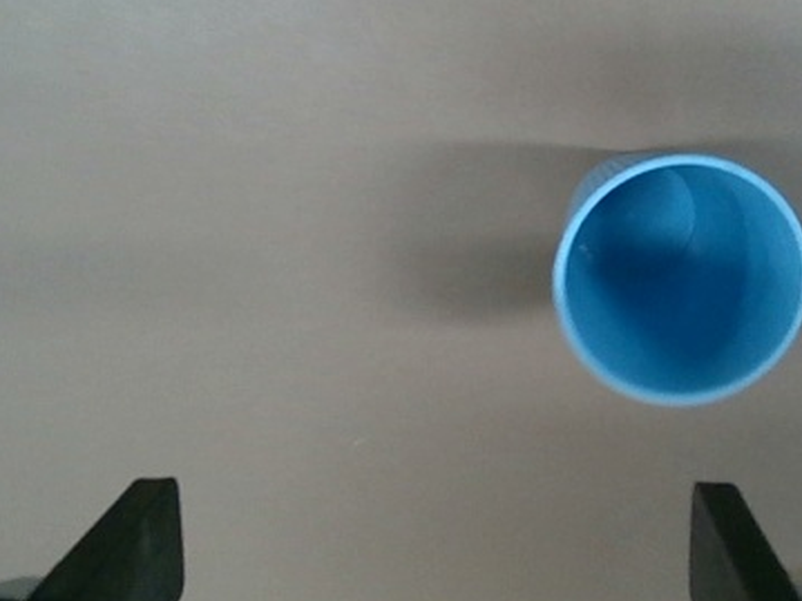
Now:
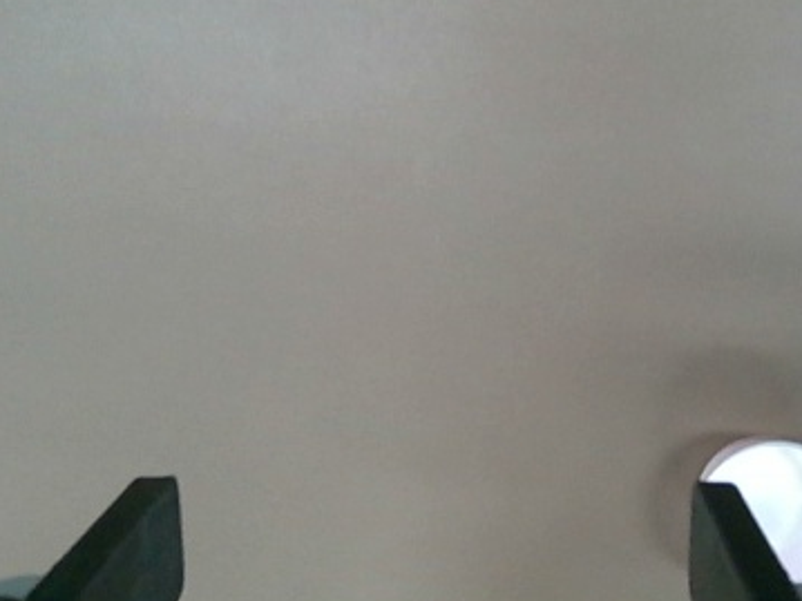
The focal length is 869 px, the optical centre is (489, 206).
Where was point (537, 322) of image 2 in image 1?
[535, 553]
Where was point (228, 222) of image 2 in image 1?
[21, 443]
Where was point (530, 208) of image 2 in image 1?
[512, 385]
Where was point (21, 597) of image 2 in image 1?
on the gripper
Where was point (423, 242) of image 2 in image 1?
[343, 449]
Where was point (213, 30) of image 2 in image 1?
out of view
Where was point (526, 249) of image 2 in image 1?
[509, 446]
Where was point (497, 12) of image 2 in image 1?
[431, 70]
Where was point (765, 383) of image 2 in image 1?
out of view
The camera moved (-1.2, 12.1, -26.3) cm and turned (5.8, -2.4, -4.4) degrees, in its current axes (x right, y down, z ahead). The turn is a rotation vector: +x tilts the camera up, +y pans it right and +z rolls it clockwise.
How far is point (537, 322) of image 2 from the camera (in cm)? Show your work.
Match in image 1: (535, 553)
Lens distortion: small
Corrected for the turn = (535, 553) rotated by (-5.8, 2.4, 4.4) degrees = (543, 665)
Parallax in y = 665 - 322 = 343 px
Pixels from centre = 665 - 206 = 459 px
Depth = (focal length × move down - pixels from centre × move ahead) / parallax = (869 × 12.1 - 459 × (-26.3)) / 343 = (10514.9 - (-12071.7)) / 343 = 22586.6 / 343 = 65.9 cm
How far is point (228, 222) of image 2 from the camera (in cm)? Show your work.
Match in image 1: (21, 443)
Lens distortion: small
Corrected for the turn = (21, 443) rotated by (-5.8, 2.4, 4.4) degrees = (33, 498)
Parallax in y = 498 - 222 = 276 px
Pixels from centre = 498 - 206 = 292 px
Depth = (focal length × move down - pixels from centre × move ahead) / parallax = (869 × 12.1 - 292 × (-26.3)) / 276 = (10514.9 - (-7679.6)) / 276 = 18194.5 / 276 = 65.9 cm
